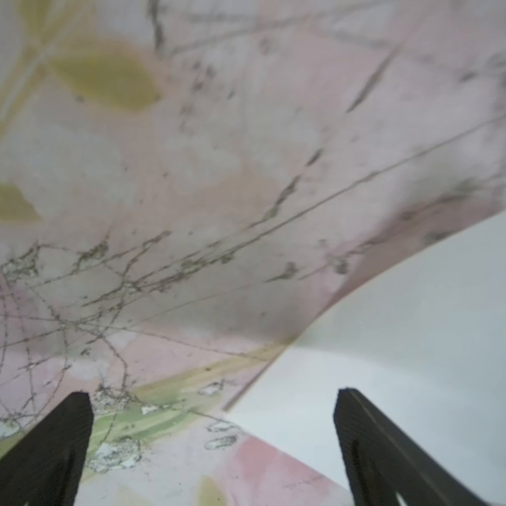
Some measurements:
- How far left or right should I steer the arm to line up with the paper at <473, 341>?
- 10.3 cm right or so.
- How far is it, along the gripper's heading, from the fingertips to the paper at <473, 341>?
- Something like 2.2 cm.
